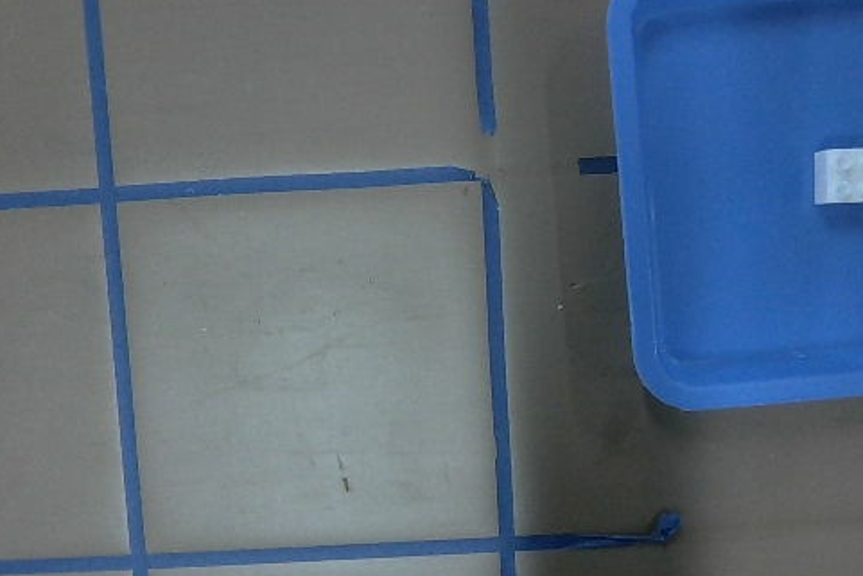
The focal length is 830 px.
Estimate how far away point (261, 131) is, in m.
0.524
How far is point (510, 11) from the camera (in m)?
0.514
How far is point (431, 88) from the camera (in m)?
0.519
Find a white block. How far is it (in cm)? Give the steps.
Pixel: (849, 174)
Opposite edges: (848, 149), (848, 201)
Size in pixels = 201 - 149 = 52 px
Actual size ≈ 3.1 cm
Distance from the camera = focal length × actual size / size in pixels = 830 × 3.1 / 52 = 49.5 cm
